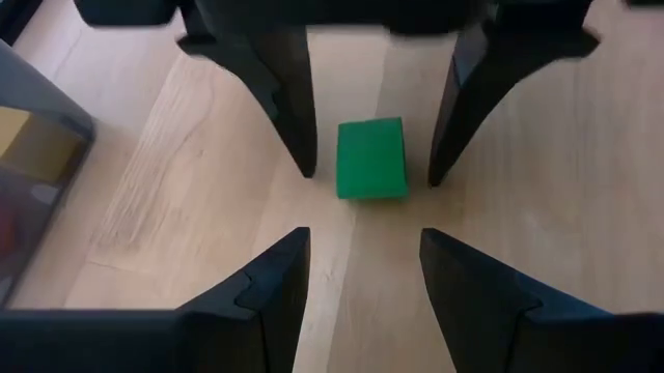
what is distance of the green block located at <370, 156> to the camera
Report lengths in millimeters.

143 mm

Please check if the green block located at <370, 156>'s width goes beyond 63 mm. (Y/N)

N

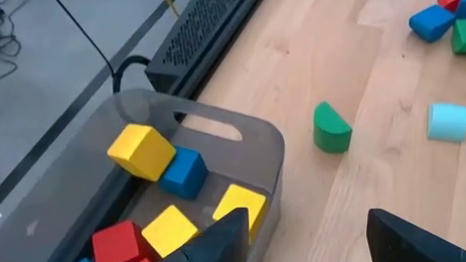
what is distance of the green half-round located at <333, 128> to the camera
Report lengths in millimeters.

267 mm

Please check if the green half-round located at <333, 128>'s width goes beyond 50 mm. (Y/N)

N

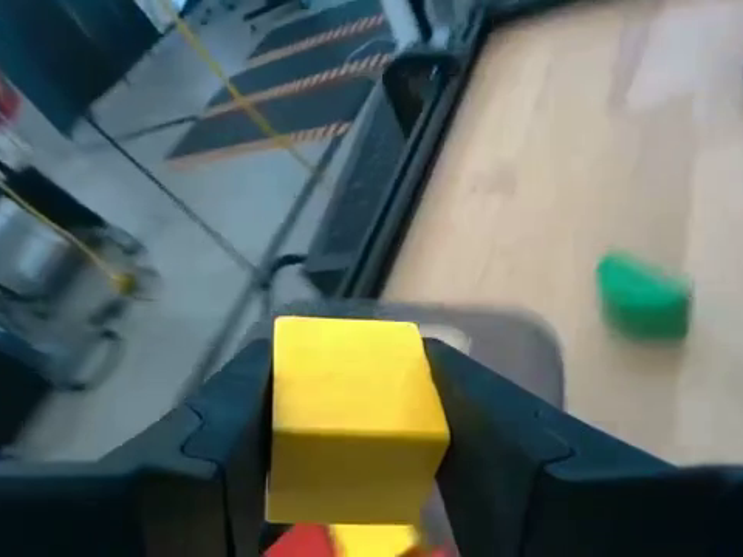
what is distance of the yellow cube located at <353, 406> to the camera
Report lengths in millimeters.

86 mm

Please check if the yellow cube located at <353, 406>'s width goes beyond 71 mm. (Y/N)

N

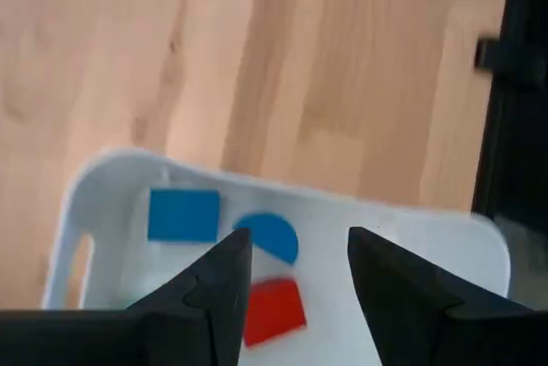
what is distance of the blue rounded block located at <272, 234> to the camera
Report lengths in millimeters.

218 mm

